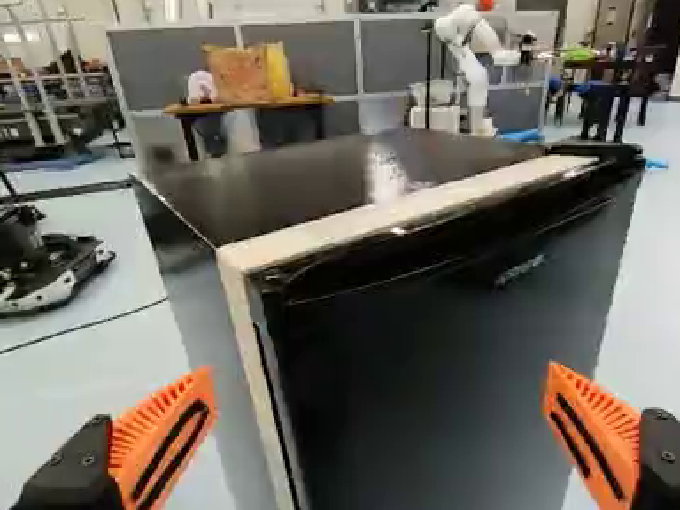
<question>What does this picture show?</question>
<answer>A gripper's two fingers are in front of a small fridge in a lab-like room, with a robot arm and grey partitions in the background.</answer>
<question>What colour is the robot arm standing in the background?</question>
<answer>White</answer>
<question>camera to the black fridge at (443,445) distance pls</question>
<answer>376 mm</answer>
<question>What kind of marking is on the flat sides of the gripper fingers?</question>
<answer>Black stripes</answer>
